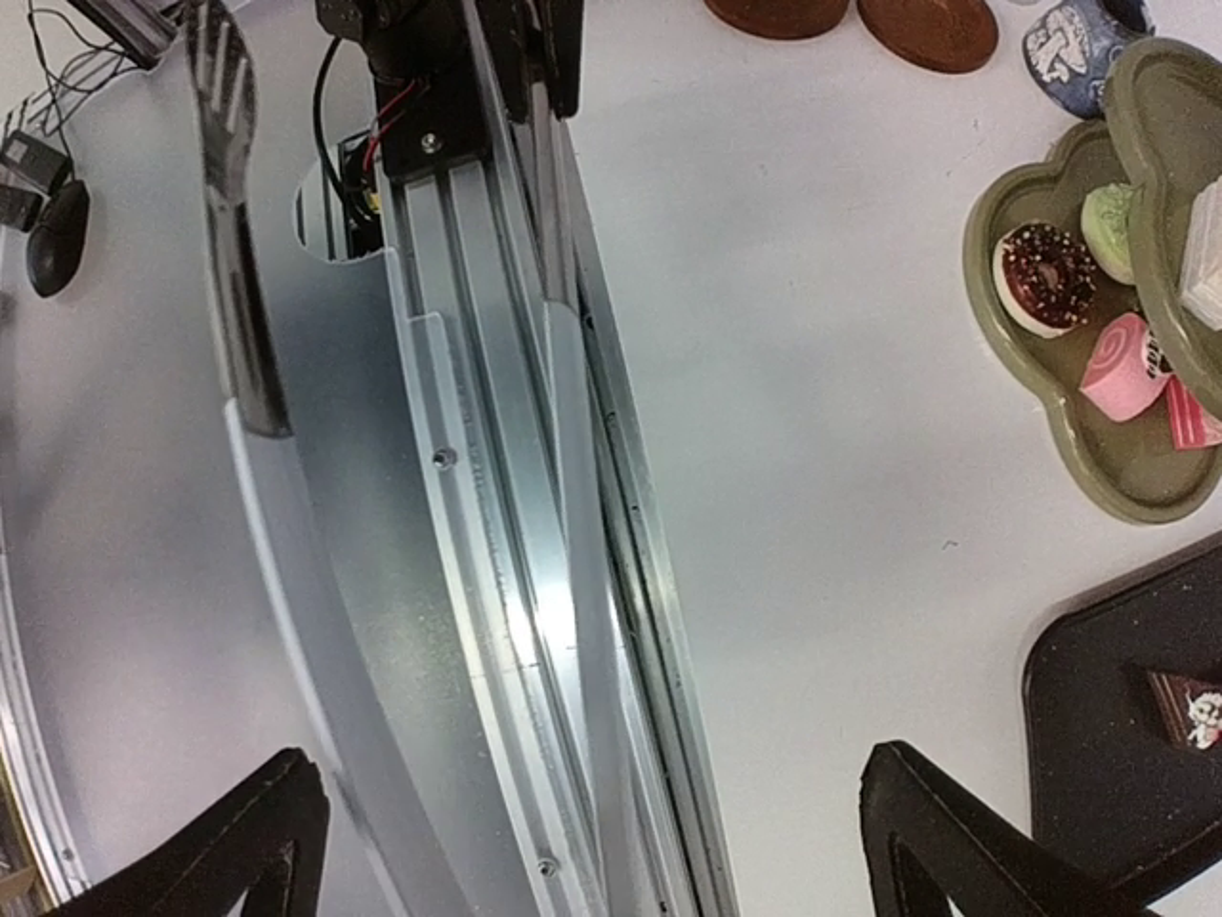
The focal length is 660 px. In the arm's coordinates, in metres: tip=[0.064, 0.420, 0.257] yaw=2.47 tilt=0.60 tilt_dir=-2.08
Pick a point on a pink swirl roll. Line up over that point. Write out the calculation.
Pink swirl roll: at (1127, 363)
Going straight down, the gripper lands at: (645, 616)
Error right in the image ≈ 0.284 m
Error up in the image ≈ 0.126 m
Image right, in the arm's axes = (cos(yaw), sin(yaw)) = (cos(2.47), sin(2.47)) = (-0.783, 0.622)
Image up, in the arm's axes = (-sin(yaw), cos(yaw)) = (-0.622, -0.783)
Move = error right × image right + error up × image up = 0.284 × (-0.783, 0.622) + 0.126 × (-0.622, -0.783) = (-0.301, 0.078) m
Goal = tip + move = (0.064, 0.420) + (-0.301, 0.078) = (-0.237, 0.498) m
Distance to move = √((-0.301)² + 0.078²) = 0.311 m
Lined up to begin with (within 0.02 m)? 0.311 ≥ 0.02, so no
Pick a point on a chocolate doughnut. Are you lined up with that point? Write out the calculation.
Chocolate doughnut: at (1047, 274)
Going straight down, the gripper lands at: (645, 616)
Error right in the image ≈ 0.242 m
Error up in the image ≈ 0.182 m
Image right, in the arm's axes = (cos(yaw), sin(yaw)) = (cos(2.47), sin(2.47)) = (-0.783, 0.622)
Image up, in the arm's axes = (-sin(yaw), cos(yaw)) = (-0.622, -0.783)
Move = error right × image right + error up × image up = 0.242 × (-0.783, 0.622) + 0.182 × (-0.622, -0.783) = (-0.303, 0.008) m
Goal = tip + move = (0.064, 0.420) + (-0.303, 0.008) = (-0.239, 0.428) m
Distance to move = √((-0.303)² + 0.008²) = 0.303 m
Lined up (within 0.02 m)? 0.303 ≥ 0.02, so no
